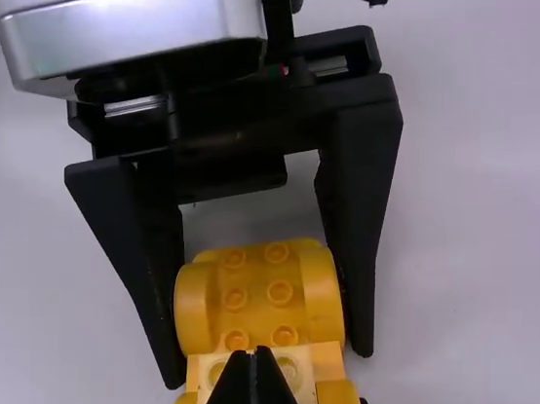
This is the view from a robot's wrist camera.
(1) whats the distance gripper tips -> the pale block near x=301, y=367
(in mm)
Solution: 16 millimeters
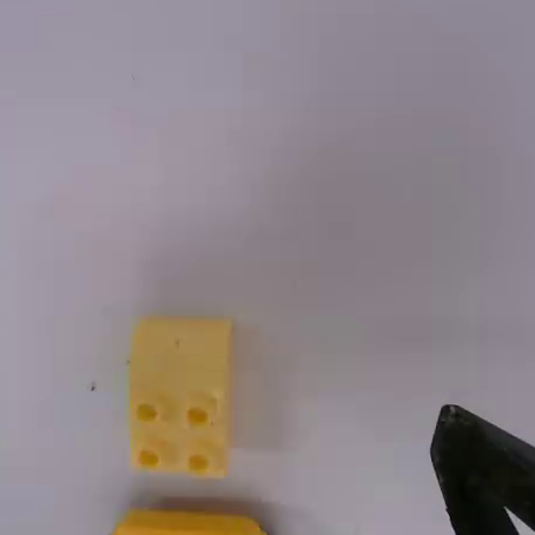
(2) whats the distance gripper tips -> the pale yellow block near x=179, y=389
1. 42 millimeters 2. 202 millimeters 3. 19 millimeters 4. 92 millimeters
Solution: 1
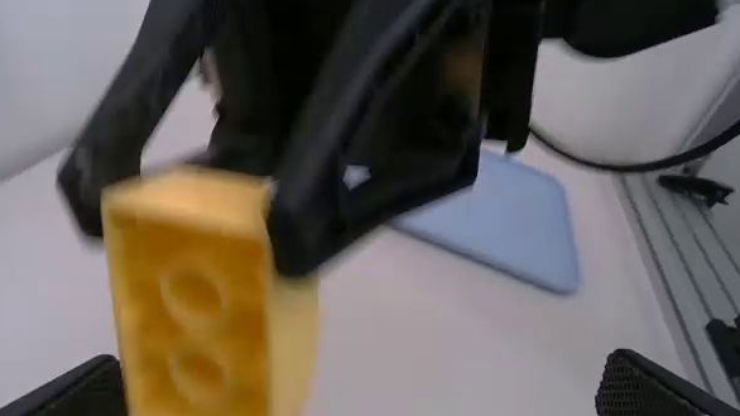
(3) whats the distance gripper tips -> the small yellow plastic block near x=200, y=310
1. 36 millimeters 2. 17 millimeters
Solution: 1
